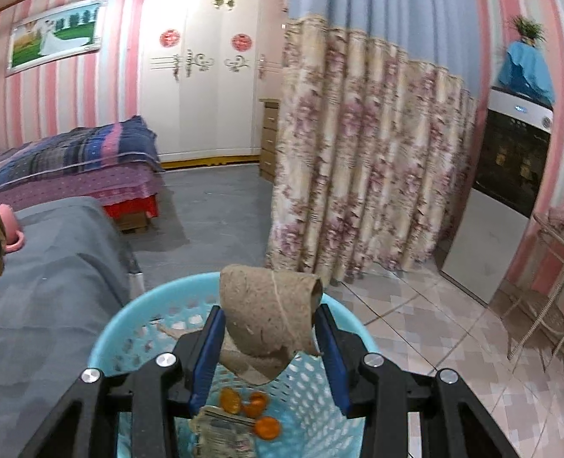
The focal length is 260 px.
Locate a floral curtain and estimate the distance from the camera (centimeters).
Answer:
(365,155), 79.8 centimeters

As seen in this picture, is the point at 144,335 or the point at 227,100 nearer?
the point at 144,335

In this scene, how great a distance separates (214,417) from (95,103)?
3.299 metres

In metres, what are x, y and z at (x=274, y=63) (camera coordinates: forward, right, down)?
(2.504, -0.054, -1.860)

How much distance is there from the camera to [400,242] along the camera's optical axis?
1.057m

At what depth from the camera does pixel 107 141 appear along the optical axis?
41.57 inches

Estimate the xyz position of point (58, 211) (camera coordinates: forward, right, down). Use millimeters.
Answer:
(390, -454, -43)

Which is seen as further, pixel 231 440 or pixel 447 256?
pixel 447 256

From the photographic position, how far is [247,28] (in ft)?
7.161

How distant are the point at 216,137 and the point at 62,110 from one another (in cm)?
198.0

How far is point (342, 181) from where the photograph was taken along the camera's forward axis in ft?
2.658

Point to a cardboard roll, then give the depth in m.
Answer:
[268,316], 0.099 m

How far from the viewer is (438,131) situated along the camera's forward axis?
83.7cm

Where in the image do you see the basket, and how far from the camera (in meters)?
(115, 329), 0.195 meters

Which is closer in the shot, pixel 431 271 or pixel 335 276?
pixel 335 276

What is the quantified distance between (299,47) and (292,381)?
78.7 cm

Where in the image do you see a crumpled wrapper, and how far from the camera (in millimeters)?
(225, 448), 253 millimeters

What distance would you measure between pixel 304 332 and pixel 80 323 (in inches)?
9.85

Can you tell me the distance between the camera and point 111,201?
109.6 cm

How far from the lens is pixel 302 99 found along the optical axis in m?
0.646

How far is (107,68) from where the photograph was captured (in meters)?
2.085
